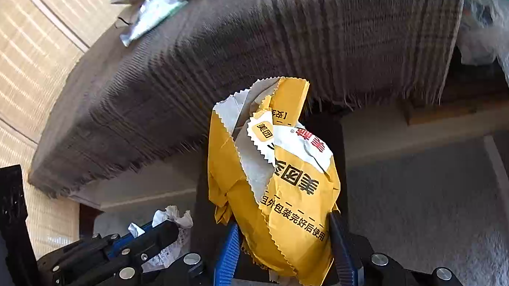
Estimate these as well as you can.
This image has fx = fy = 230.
To grasp the yellow candy wrapper located at (272, 174), what opening width is needed, in mm? No need to be exact. Just the number.
72
Need depth of the yellow candy wrapper located at (272, 174) from the camera. [mm] No need to be exact. Just the number.
101
